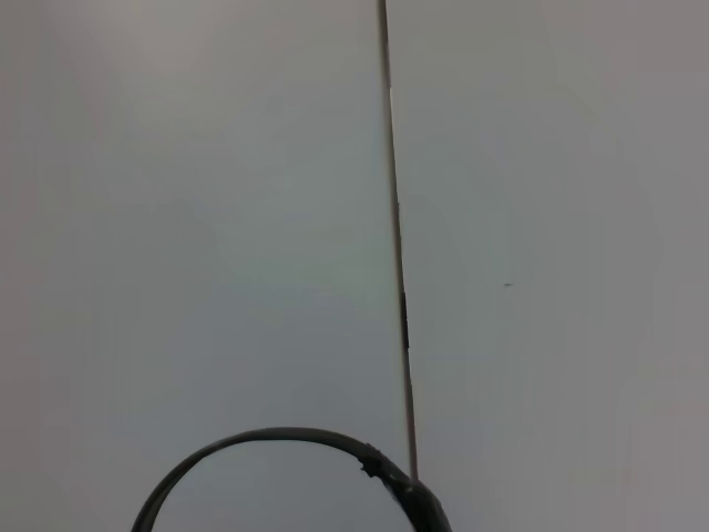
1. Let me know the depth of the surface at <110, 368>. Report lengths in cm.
54.6cm
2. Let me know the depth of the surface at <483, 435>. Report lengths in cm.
47.4cm
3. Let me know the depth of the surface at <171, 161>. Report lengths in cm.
54.3cm
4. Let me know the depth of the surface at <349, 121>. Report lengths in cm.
51.0cm
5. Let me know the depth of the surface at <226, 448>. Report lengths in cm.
51.7cm
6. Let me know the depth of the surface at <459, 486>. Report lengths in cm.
47.6cm
